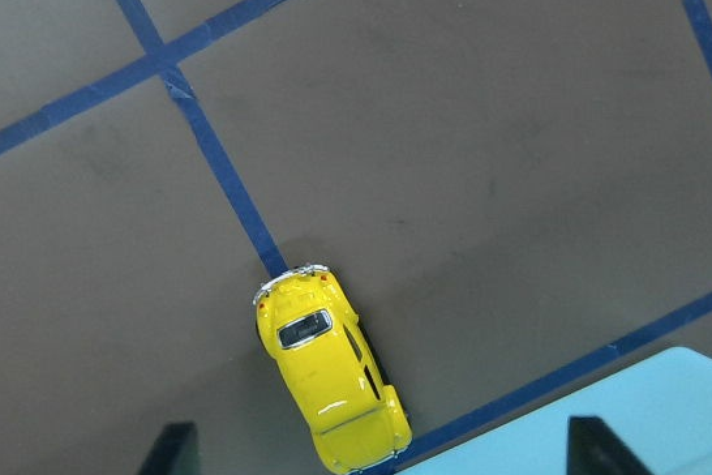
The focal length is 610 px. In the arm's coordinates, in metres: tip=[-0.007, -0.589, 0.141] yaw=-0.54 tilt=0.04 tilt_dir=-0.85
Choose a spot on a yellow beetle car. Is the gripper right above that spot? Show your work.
Yellow beetle car: pixel (307, 319)
Going straight down, the gripper lands at: (347, 299)
Offset right in the image ≈ -0.020 m
Offset up in the image ≈ -0.006 m
Image right, in the arm's axes = (cos(yaw), sin(yaw)) = (cos(-0.54), sin(-0.54)) = (0.858, -0.514)
Image up, in the arm's axes = (-sin(yaw), cos(yaw)) = (0.514, 0.858)
Move = offset right × image right + offset up × image up = -0.020 × (0.858, -0.514) + (-0.006) × (0.514, 0.858) = (-0.020, 0.005) m
New position = tip + move = (-0.007, -0.589) + (-0.020, 0.005) = (-0.027, -0.584) m
Distance to move = √((-0.020)² + 0.005²) = 0.021 m
Lined up (within 0.02 m)? 0.021 ≥ 0.02, so no
